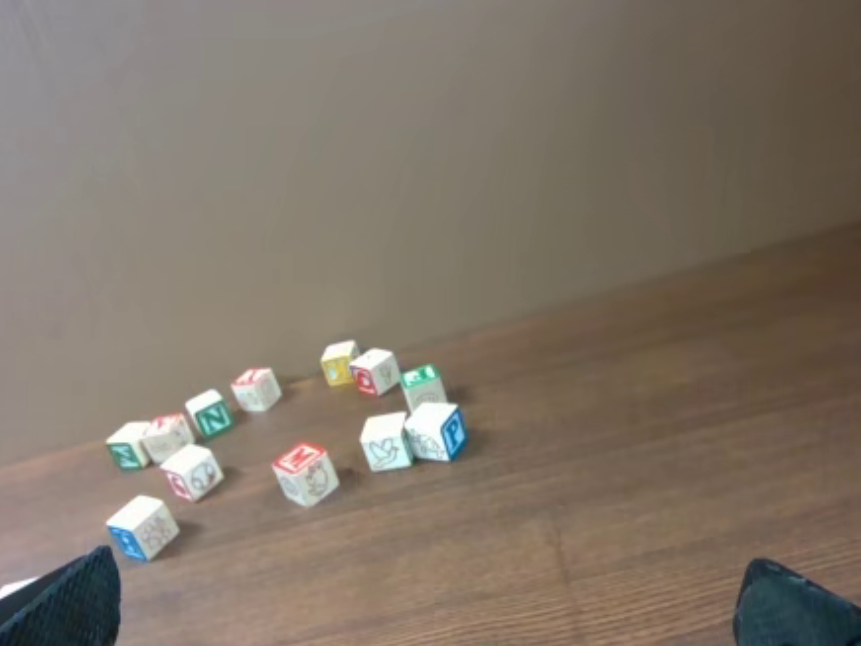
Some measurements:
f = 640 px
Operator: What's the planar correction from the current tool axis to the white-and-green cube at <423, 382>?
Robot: Move the gripper 0.3 in left and 6.2 in down.
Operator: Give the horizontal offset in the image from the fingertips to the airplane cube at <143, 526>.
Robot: 7.7 in left.
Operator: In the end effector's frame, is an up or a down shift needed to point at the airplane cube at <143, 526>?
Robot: In the end effector's frame, the vertical direction toward the airplane cube at <143, 526> is down.
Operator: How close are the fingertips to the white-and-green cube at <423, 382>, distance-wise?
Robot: I'd put it at 16.0 in.
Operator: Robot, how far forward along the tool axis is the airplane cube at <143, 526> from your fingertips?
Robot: 10.7 in.
